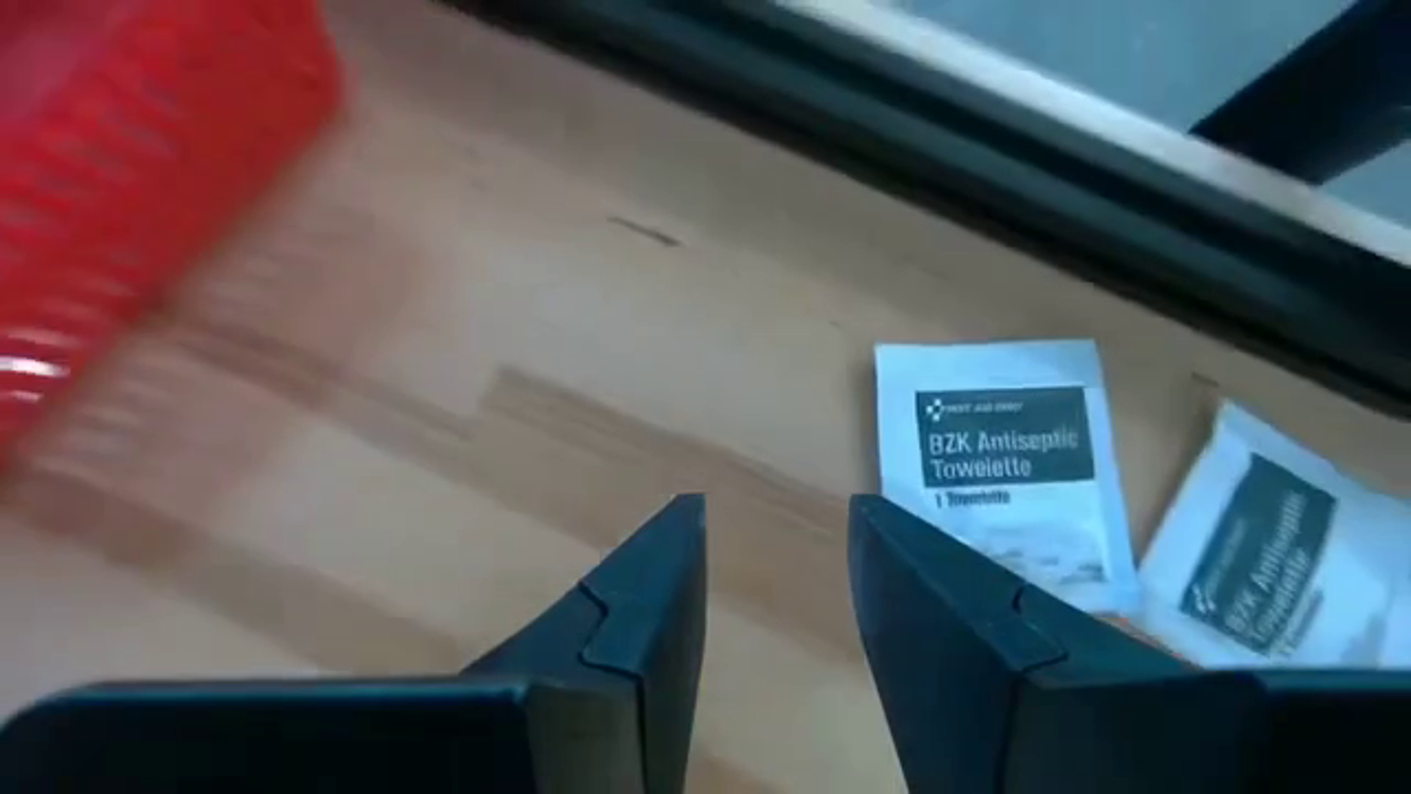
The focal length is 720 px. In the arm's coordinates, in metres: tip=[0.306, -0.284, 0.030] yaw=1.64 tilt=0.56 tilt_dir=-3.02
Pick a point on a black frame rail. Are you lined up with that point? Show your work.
Black frame rail: at (1037, 153)
Going straight down, the gripper lands at: (773, 525)
Offset right in the image ~ 0.053 m
Offset up in the image ~ 0.074 m
Image right, in the arm's axes = (cos(yaw), sin(yaw)) = (cos(1.64), sin(1.64)) = (-0.069, 0.998)
Image up, in the arm's axes = (-sin(yaw), cos(yaw)) = (-0.998, -0.069)
Move = offset right * image right + offset up * image up = 0.053 * (-0.069, 0.998) + 0.074 * (-0.998, -0.069) = (-0.078, 0.048) m
New position = tip + move = (0.306, -0.284) + (-0.078, 0.048) = (0.228, -0.236) m
Length of the move = sqrt((-0.078)**2 + 0.048**2) = 0.092 m
Lined up (within 0.02 m)? 0.092 >= 0.02, so no
